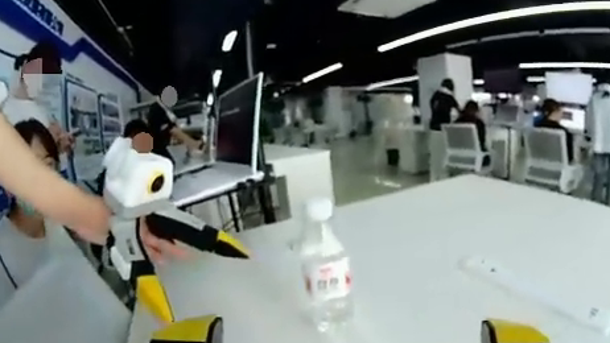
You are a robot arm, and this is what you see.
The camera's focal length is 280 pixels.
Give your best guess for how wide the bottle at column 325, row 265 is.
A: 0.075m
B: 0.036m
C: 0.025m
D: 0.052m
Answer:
D
